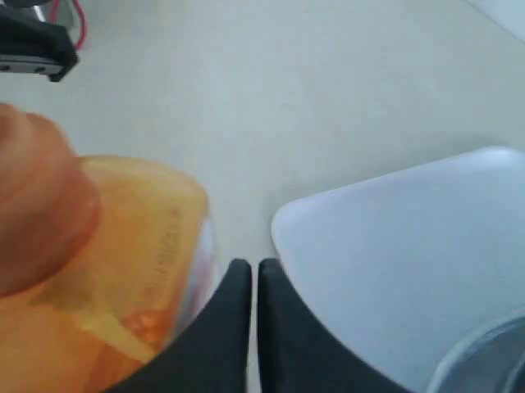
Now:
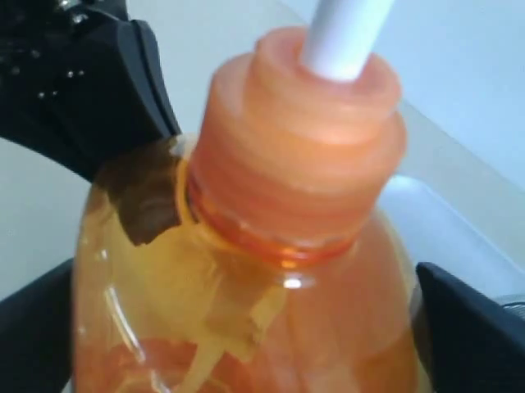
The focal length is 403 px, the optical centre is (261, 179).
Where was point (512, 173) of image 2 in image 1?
out of view
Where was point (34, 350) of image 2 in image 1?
on the gripper
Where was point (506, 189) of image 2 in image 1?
out of view
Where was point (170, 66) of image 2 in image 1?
[249, 40]
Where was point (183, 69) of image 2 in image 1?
[262, 40]
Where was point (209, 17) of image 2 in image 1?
out of view
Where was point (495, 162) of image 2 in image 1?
out of view
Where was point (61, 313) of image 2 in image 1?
on the gripper
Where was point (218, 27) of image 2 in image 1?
out of view
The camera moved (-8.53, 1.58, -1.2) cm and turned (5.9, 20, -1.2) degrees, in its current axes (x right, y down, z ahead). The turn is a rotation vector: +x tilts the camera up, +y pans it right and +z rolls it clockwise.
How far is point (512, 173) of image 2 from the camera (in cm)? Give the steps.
Match in image 1: out of view, so can't triangulate
Estimated depth ~ 54.4 cm
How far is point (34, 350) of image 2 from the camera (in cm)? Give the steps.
Match in image 1: it moves with the camera, so can't triangulate
Estimated depth ~ 6.9 cm
